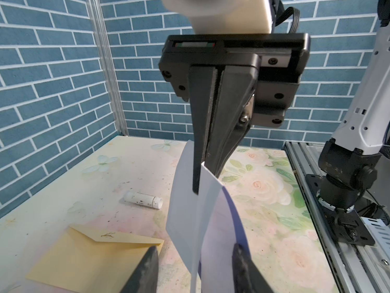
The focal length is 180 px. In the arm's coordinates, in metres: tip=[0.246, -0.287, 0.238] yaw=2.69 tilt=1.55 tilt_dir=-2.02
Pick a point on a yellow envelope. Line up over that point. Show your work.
Yellow envelope: at (91, 256)
Spot straight below the gripper: (193, 277)
Error right in the picture ~ -0.206 m
Error up in the picture ~ 0.154 m
Picture right, in the arm's axes = (cos(yaw), sin(yaw)) = (cos(2.69), sin(2.69)) = (-0.900, 0.436)
Picture up, in the arm's axes = (-sin(yaw), cos(yaw)) = (-0.436, -0.900)
Move = error right * picture right + error up * picture up = -0.206 * (-0.900, 0.436) + 0.154 * (-0.436, -0.900) = (0.118, -0.228) m
Goal = tip + move = (0.246, -0.287) + (0.118, -0.228) = (0.364, -0.515) m
Length of the move = sqrt(0.118**2 + (-0.228)**2) = 0.257 m
Lined up already (within 0.02 m)? 0.257 >= 0.02, so no
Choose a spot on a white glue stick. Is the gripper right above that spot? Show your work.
White glue stick: at (143, 199)
Spot straight below the gripper: (193, 277)
Error right in the picture ~ -0.130 m
Error up in the picture ~ 0.272 m
Picture right, in the arm's axes = (cos(yaw), sin(yaw)) = (cos(2.69), sin(2.69)) = (-0.900, 0.436)
Picture up, in the arm's axes = (-sin(yaw), cos(yaw)) = (-0.436, -0.900)
Move = error right * picture right + error up * picture up = -0.130 * (-0.900, 0.436) + 0.272 * (-0.436, -0.900) = (-0.002, -0.301) m
Goal = tip + move = (0.246, -0.287) + (-0.002, -0.301) = (0.244, -0.588) m
Length of the move = sqrt((-0.002)**2 + (-0.301)**2) = 0.301 m
Lined up (within 0.02 m)? 0.301 >= 0.02, so no
